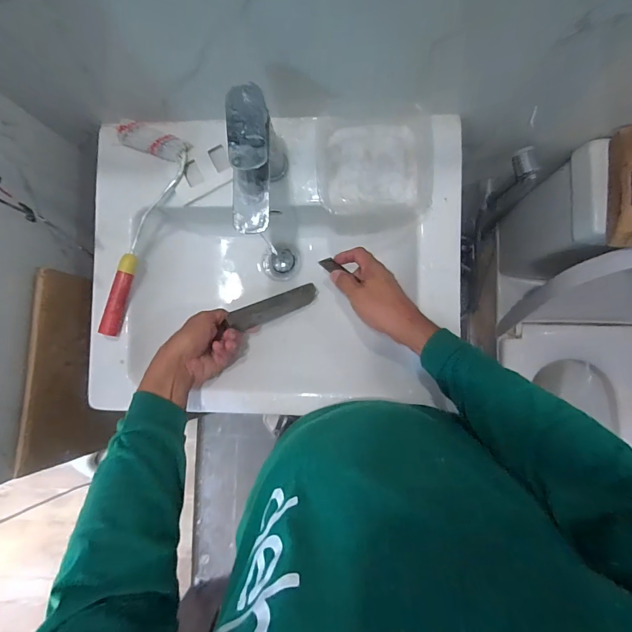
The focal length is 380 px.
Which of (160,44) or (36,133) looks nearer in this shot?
(160,44)

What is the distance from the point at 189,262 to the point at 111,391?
23.7 cm

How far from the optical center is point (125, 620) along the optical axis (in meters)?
0.30

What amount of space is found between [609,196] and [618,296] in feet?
1.45

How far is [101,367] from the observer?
1.838 ft

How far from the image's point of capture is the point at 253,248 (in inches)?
26.19

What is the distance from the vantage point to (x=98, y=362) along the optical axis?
56.1 centimetres

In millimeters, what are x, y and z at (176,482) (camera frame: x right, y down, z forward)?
(-157, 187, 425)

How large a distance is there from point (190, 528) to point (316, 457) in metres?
1.21

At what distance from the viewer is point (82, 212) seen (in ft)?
2.19

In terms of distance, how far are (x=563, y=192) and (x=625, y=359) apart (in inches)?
20.41

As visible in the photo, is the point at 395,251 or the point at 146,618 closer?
the point at 146,618

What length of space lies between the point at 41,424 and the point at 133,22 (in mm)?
544

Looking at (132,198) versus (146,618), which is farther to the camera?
(132,198)

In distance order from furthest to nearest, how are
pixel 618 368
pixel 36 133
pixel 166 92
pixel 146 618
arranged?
pixel 618 368, pixel 36 133, pixel 166 92, pixel 146 618

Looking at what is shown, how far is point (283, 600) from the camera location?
8.91 inches

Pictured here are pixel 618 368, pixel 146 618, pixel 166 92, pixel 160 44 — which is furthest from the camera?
pixel 618 368

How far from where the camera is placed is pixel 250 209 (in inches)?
17.07

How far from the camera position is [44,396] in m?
0.56

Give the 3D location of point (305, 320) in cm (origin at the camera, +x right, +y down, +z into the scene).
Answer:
(-1.7, 0.7, 62.2)

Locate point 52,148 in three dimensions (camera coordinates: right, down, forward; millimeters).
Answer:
(-414, -263, 595)

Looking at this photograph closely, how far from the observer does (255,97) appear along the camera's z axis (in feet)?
1.34

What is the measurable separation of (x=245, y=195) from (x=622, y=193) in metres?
0.54
